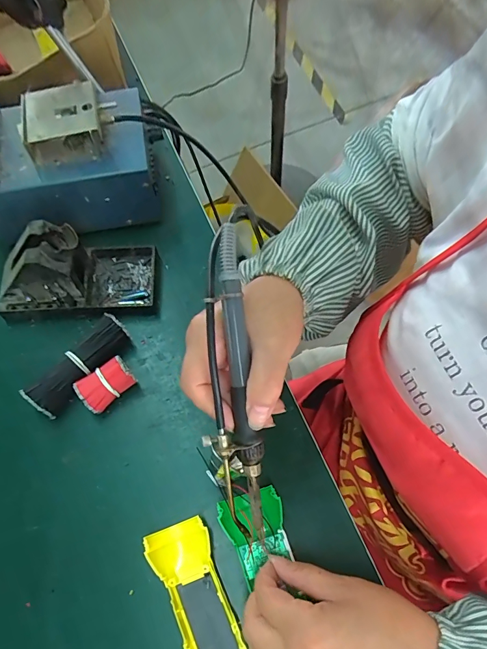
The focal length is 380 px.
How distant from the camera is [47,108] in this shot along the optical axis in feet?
1.380

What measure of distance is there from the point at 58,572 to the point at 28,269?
0.880 feet

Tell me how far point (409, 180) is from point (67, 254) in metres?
0.299

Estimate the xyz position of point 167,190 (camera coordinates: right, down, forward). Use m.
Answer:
(-0.093, -0.146, 0.511)

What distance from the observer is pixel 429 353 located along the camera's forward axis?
25.4cm

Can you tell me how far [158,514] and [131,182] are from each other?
319mm

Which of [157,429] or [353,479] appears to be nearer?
[157,429]

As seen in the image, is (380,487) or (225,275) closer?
(225,275)

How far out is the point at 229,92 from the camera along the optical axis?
1773 mm

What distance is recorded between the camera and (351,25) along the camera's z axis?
199.2 centimetres

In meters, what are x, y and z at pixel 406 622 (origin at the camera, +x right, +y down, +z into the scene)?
(0.093, 0.168, 0.182)

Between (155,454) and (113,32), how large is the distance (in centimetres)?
50.6

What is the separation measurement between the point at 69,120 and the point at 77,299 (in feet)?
0.515

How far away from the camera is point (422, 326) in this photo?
263 millimetres

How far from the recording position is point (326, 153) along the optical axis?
1.996 m

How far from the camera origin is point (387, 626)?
0.588ft

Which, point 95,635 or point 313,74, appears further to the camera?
point 313,74

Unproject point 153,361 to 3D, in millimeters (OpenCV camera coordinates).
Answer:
(-90, 43, 380)

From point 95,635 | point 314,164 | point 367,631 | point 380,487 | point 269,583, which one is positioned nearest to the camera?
point 367,631

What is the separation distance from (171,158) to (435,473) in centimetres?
45.2

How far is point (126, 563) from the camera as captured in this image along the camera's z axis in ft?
0.911

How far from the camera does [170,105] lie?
1.534 meters

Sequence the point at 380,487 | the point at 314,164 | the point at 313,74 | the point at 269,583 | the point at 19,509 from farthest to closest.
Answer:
1. the point at 313,74
2. the point at 314,164
3. the point at 380,487
4. the point at 19,509
5. the point at 269,583
